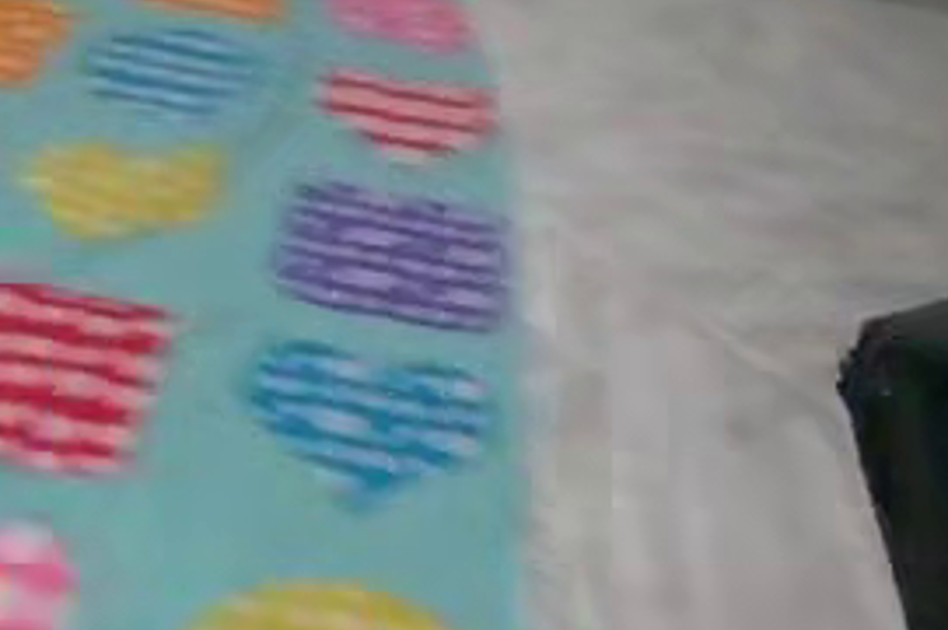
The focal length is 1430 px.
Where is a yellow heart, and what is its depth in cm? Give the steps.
Pixel: (110, 194)
Edges: (36, 192), (222, 192)
Size in the image = 222 - 36 = 186 px
Physical size ≈ 11.0 cm
Depth = focal length * physical size / size in the image = 1430 * 11.0 / 186 = 84.6 cm
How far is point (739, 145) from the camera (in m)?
1.02
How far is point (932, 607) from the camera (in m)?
0.09
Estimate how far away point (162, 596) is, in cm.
59.7
